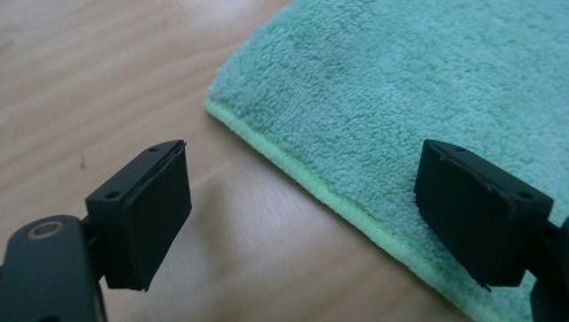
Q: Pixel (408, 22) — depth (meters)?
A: The distance from the camera to pixel (408, 22) is 0.121 meters.
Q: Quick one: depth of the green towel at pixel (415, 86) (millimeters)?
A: Relative to the camera, the green towel at pixel (415, 86) sits at a depth of 107 millimeters.
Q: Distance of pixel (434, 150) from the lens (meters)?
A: The camera sees pixel (434, 150) at a depth of 0.083 meters.
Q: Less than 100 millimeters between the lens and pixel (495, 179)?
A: Yes.
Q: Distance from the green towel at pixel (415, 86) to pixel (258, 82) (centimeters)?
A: Measured in 3D, the distance from pixel (258, 82) to the green towel at pixel (415, 86) is 5.8 centimeters.
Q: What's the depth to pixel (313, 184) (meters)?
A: Pixel (313, 184) is at a depth of 0.096 meters.
